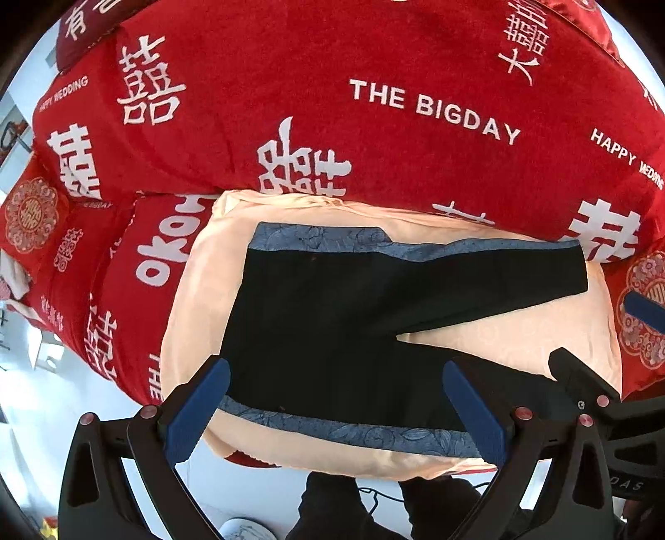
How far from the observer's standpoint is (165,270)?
0.475m

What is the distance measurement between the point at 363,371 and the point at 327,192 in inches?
13.62

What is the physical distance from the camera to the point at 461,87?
0.963 ft

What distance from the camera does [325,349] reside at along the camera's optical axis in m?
0.396

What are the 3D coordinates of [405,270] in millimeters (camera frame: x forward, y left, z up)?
(451, -130, 25)

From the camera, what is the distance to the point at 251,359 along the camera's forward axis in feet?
1.263

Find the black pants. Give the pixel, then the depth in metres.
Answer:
(332,323), 0.413 metres

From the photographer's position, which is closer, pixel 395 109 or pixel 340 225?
pixel 395 109

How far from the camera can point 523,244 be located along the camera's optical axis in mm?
462

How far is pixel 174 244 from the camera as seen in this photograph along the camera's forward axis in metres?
0.505

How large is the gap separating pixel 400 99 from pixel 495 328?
0.439 metres

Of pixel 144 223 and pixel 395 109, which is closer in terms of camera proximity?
pixel 395 109

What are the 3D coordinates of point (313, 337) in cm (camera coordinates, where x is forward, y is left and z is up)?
(40.4, 3.1, -8.5)

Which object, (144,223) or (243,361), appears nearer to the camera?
(243,361)

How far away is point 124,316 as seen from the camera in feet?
1.417

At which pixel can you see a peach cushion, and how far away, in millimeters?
[519, 332], 396 millimeters

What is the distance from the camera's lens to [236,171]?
470mm

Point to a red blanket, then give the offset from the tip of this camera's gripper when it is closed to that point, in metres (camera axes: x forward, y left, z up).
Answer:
(373, 124), offset (0.242, -0.070, 0.306)

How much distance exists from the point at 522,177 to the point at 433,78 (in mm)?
248

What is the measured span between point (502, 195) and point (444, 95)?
22.2 cm
